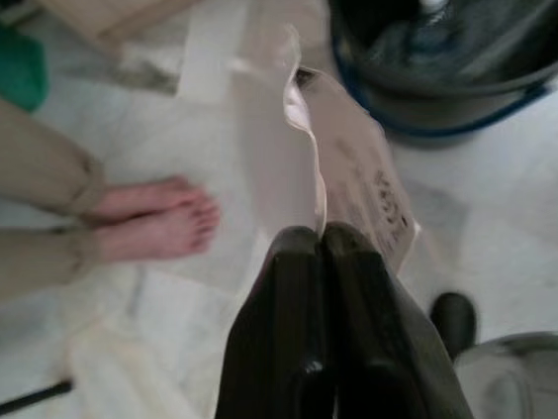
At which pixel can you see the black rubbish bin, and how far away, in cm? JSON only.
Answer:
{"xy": [461, 43], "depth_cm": 57.5}

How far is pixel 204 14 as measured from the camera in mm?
852

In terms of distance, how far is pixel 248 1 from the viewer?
83.1 centimetres

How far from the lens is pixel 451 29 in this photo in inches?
22.94

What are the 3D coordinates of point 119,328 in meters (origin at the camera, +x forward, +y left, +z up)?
(0.804, 0.315, -0.234)

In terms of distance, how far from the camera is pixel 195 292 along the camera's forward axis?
0.76 meters

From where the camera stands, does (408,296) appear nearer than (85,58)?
Yes

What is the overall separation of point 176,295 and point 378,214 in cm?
69.2

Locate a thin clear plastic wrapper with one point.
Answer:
(347, 160)

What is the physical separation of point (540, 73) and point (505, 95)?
3.4cm

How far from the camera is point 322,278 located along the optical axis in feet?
0.23

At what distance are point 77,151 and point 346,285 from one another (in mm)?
666

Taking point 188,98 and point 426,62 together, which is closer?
point 426,62

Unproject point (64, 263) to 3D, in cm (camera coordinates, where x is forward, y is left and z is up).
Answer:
(62.5, 32.8, -8.3)

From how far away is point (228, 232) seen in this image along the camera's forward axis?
0.75m

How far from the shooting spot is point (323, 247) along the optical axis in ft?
0.28

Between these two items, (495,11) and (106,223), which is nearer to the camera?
(495,11)

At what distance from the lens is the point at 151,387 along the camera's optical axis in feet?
2.51

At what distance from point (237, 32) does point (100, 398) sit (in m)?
0.78
